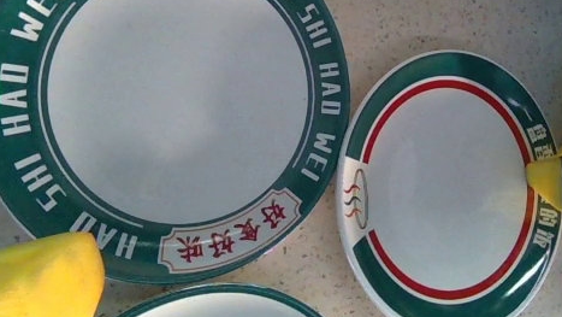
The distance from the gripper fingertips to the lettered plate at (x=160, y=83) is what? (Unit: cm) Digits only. 18.0
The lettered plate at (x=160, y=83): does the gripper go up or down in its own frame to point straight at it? down
